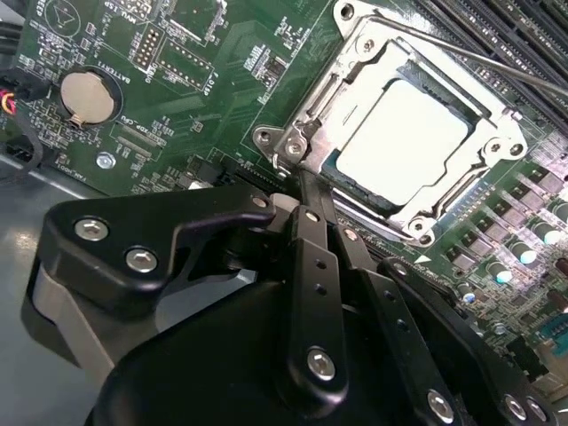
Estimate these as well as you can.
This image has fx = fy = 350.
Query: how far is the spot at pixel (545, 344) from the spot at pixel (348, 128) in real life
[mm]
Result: About 187 mm.
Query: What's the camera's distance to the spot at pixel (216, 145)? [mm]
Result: About 152 mm.
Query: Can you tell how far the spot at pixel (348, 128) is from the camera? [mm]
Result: About 142 mm.
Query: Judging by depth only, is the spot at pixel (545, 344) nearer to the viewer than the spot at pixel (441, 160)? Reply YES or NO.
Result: NO.
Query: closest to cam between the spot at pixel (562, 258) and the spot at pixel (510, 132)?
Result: The spot at pixel (510, 132).
